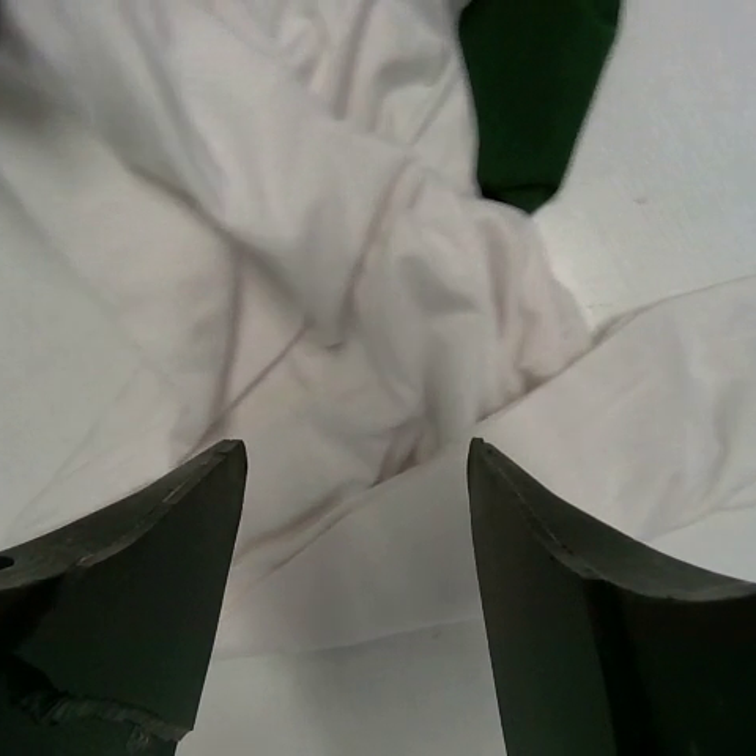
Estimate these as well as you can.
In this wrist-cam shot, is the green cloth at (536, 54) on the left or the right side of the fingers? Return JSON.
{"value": "right"}
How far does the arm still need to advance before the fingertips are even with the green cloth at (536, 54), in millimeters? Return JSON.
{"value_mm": 191}
